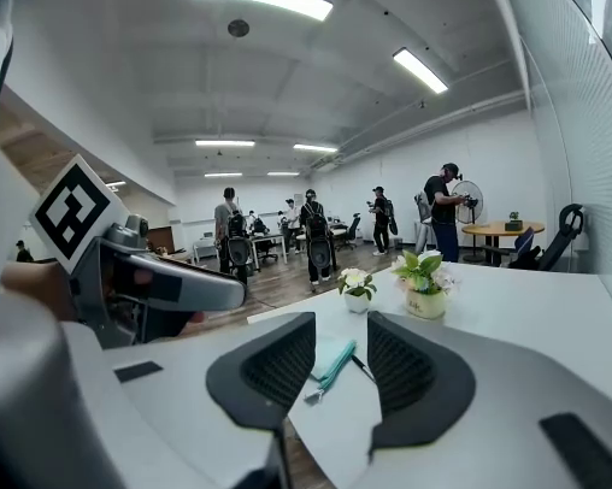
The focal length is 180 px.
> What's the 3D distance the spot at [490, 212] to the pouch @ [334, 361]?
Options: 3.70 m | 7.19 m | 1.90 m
3.70 m
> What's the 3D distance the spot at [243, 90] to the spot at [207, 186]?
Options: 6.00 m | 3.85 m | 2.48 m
3.85 m
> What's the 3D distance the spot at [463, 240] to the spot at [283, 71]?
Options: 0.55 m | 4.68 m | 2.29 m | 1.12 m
4.68 m
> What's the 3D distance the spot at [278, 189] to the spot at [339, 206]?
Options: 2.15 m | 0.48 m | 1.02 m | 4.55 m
2.15 m
